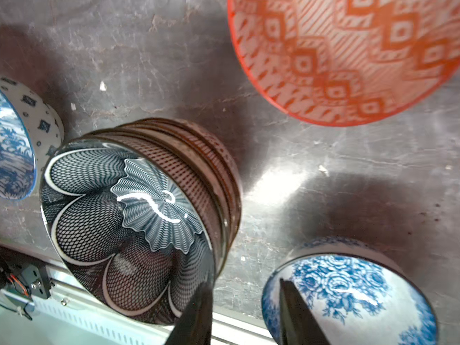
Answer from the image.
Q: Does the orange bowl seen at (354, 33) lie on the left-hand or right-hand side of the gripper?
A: right
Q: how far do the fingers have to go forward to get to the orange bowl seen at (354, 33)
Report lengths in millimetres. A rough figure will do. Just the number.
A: 108
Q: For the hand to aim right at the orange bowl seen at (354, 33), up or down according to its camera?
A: up
